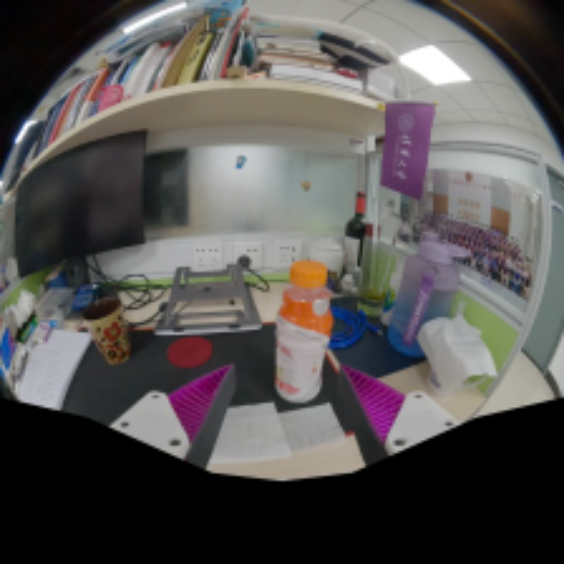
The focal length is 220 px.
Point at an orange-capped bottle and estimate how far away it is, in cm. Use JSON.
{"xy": [303, 346], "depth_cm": 22.5}
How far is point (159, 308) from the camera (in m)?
0.473
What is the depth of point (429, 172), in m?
0.342
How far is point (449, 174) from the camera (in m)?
0.294
